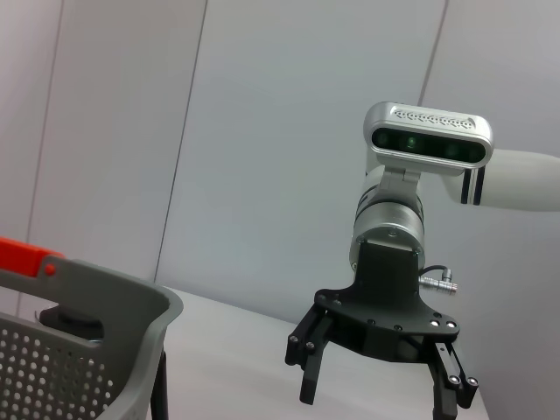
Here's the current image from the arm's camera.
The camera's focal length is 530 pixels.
| depth at the surface at (278, 165) | 35.5 inches |
| range to the surface at (83, 116) | 25.1 inches |
| camera depth of the surface at (30, 314) | 24.9 inches |
| more distant: the surface at (349, 282) or the surface at (142, 45) | The surface at (349, 282) |
| the surface at (503, 71) depth from viewpoint | 31.7 inches |
| sensor-to-surface at (455, 209) distance | 33.2 inches |
| measured distance the surface at (83, 116) to the surface at (503, 71) | 23.7 inches |
